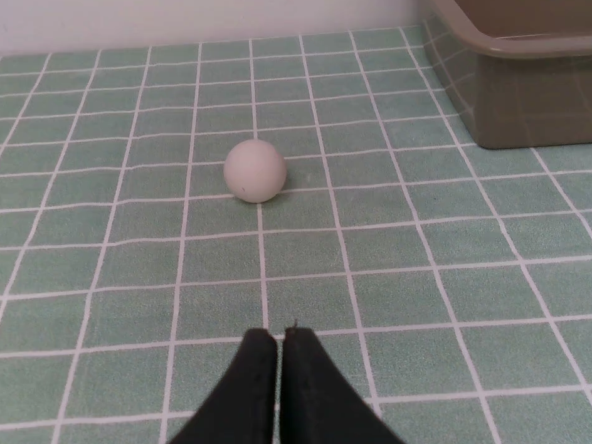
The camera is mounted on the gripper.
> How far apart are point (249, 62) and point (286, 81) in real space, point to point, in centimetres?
Around 5.0 centimetres
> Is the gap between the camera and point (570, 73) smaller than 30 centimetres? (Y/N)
N
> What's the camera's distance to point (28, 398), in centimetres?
Around 25.8 centimetres
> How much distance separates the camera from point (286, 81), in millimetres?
Around 495 millimetres
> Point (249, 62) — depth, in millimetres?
Around 521 millimetres
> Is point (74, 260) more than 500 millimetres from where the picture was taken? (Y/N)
N
